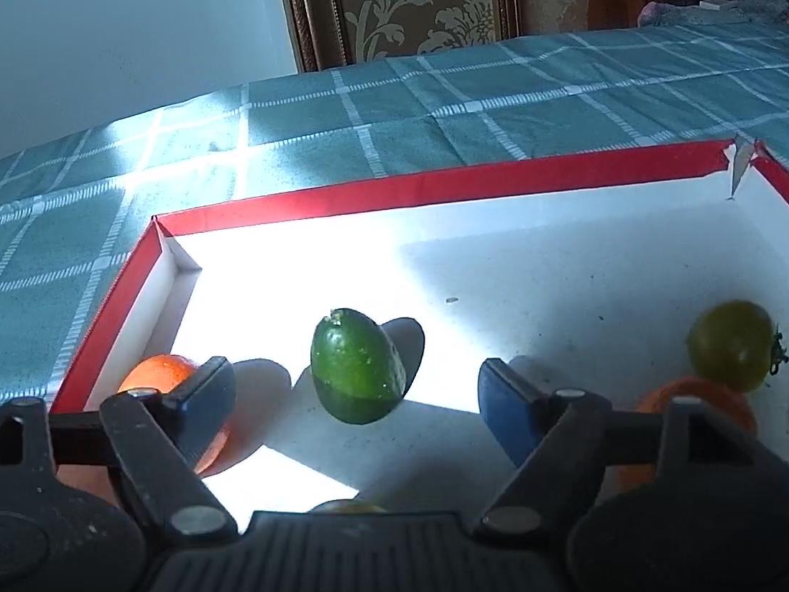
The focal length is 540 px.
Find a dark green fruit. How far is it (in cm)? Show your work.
Pixel: (356, 366)
Opposite edges: (313, 379), (397, 351)
Span in pixels = sqrt((397 - 313)**2 + (379 - 351)**2) = 89 px
Physical span ~ 2.9 cm
Distance from the camera = focal length * physical span / span in pixels = 540 * 2.9 / 89 = 17.6 cm
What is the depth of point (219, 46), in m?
0.731
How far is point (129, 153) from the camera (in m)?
0.445
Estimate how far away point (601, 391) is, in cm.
17.2
